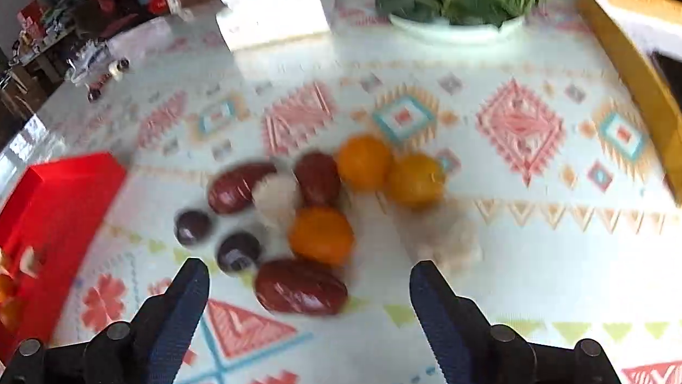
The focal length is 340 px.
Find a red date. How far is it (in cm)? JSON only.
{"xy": [302, 287], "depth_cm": 15.7}
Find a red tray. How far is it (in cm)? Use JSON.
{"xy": [56, 208], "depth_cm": 32.7}
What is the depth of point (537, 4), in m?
0.31
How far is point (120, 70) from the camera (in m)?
0.57
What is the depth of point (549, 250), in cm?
14.8
